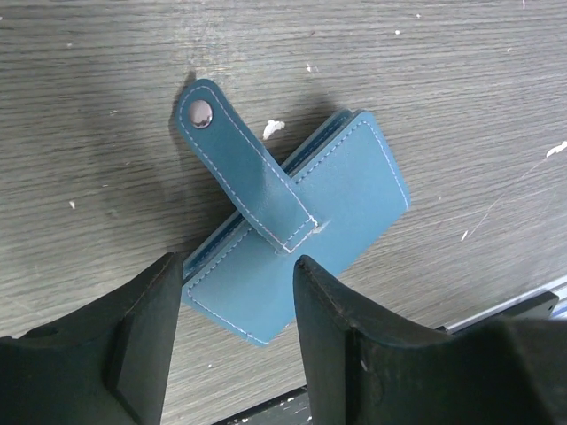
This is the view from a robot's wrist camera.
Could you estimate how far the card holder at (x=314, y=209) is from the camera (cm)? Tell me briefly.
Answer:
Roughly 16.0 centimetres from the viewpoint.
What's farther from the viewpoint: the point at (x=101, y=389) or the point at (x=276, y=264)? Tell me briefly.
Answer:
The point at (x=276, y=264).
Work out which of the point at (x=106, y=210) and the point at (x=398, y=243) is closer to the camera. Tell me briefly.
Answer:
The nearer one is the point at (x=106, y=210).
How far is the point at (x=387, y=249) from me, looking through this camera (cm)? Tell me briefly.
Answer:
The point at (x=387, y=249) sits about 24.4 centimetres away.
